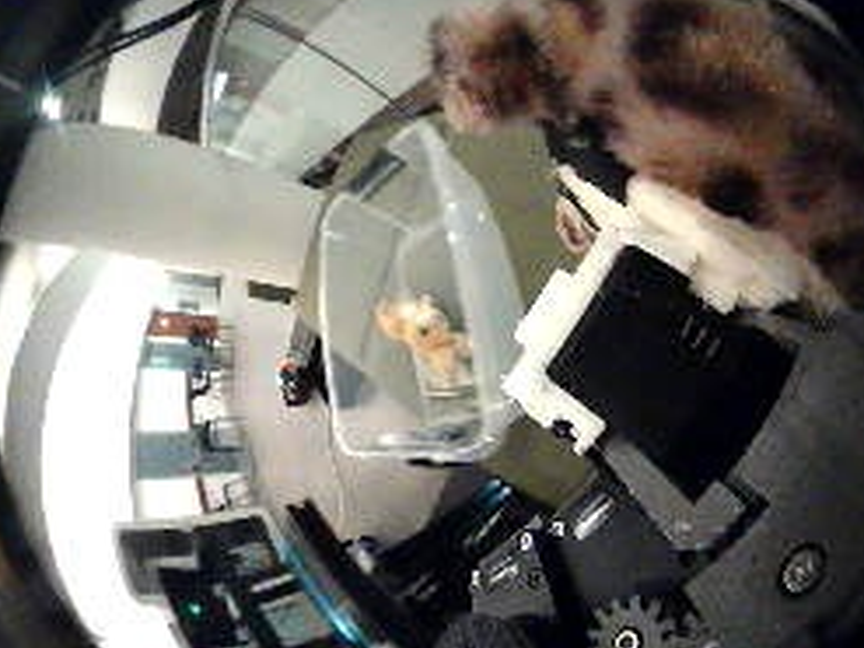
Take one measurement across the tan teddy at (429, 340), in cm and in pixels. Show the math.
True size: about 18.8 cm
Opposite edges: (399, 303), (465, 384)
Apparent size = sqrt((465 - 399)^2 + (384 - 303)^2) = 104 px
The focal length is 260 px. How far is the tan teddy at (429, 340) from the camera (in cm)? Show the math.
Depth = focal length * true size / apparent size = 260 * 18.8 / 104 = 47.0 cm
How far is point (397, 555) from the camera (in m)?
0.262
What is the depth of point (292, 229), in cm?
102.1
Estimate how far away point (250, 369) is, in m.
3.056
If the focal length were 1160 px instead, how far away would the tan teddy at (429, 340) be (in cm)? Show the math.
Depth = focal length * true size / apparent size = 1160 * 18.8 / 104 = 209.7 cm
